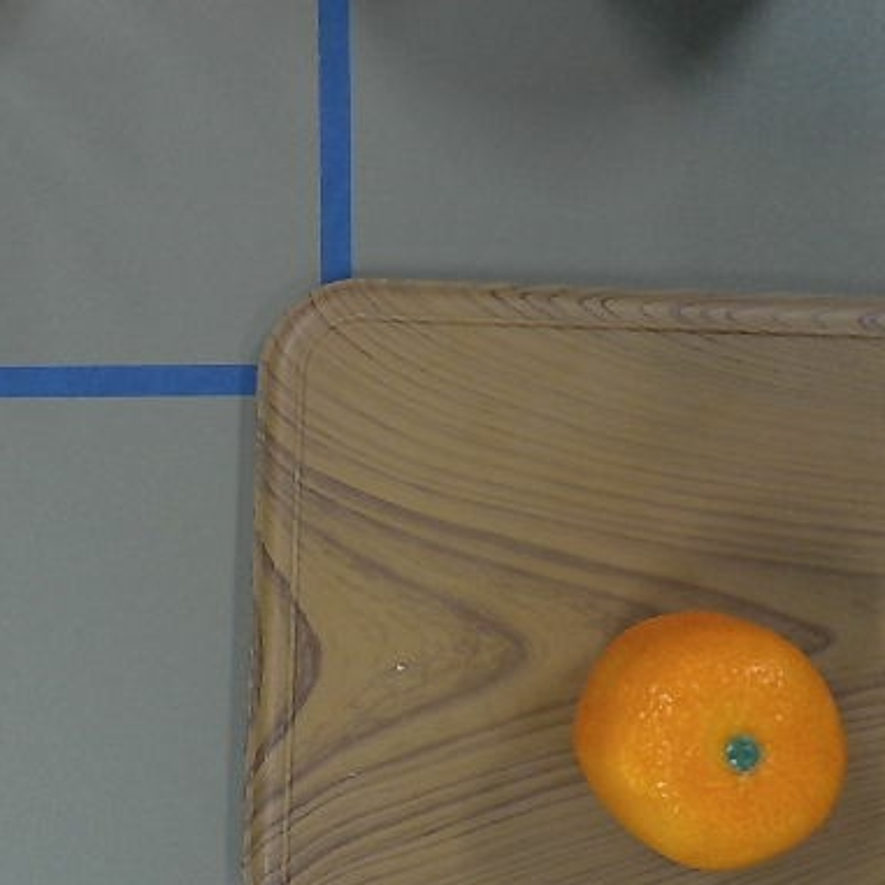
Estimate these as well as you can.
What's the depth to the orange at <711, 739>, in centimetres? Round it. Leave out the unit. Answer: 29
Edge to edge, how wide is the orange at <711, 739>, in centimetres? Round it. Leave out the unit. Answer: 7
